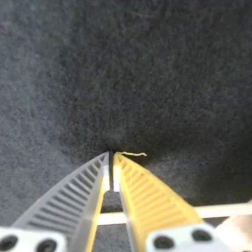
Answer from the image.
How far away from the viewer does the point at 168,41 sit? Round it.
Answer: about 0.11 m
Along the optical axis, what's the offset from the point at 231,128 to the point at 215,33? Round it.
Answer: about -0.03 m
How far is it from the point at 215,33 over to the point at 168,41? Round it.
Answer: about 0.02 m
